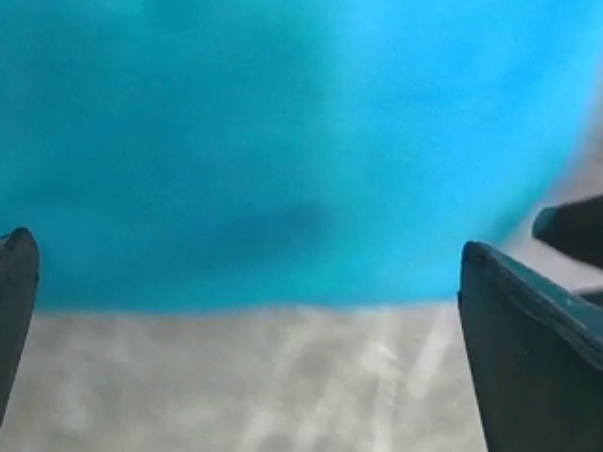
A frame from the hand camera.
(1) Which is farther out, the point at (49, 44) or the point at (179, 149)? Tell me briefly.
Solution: Looks like the point at (179, 149).
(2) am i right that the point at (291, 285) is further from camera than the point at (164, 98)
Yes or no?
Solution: Yes
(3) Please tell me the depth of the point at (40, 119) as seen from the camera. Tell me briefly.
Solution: Somewhere near 7.1 inches.
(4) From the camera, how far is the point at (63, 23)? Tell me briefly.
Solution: Close to 7.0 inches.
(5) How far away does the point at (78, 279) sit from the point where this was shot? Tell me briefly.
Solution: It's roughly 7.9 inches from the lens.
